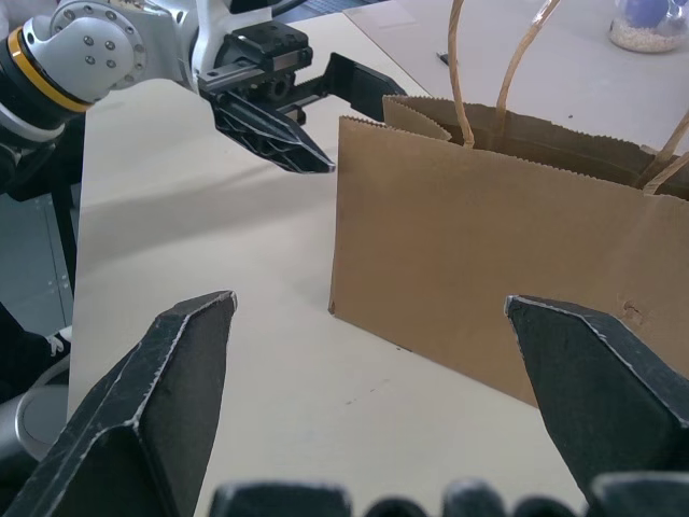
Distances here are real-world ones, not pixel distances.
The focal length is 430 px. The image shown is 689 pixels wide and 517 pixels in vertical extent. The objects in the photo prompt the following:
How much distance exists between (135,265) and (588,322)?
1.110 feet

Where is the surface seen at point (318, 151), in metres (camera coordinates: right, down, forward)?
(-0.011, -0.054, 0.216)

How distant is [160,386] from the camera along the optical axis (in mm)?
62

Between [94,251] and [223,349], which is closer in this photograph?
[223,349]

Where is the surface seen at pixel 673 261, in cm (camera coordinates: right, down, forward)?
(13.4, 0.2, 17.0)

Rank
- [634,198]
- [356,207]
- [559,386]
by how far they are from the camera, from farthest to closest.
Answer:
[356,207] → [634,198] → [559,386]

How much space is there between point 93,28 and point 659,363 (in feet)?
0.991

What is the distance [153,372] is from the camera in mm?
63

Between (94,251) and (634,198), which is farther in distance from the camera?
(94,251)

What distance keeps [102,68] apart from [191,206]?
141 mm

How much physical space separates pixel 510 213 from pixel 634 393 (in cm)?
14.0

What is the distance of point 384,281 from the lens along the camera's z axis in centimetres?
25.5

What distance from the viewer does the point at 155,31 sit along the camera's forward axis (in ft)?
0.836

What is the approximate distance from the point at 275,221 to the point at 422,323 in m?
0.163

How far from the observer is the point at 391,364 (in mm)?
275

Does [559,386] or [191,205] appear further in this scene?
[191,205]

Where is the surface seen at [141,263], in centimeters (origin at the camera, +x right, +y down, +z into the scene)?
(-15.9, 0.5, 34.2)

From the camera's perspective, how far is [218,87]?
22.4cm

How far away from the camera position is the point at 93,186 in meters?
0.407

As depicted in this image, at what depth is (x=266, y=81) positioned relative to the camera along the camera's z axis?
0.243 m

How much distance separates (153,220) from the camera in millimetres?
373

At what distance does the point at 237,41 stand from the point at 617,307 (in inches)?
9.32

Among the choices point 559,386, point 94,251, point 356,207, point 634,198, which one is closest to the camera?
point 559,386
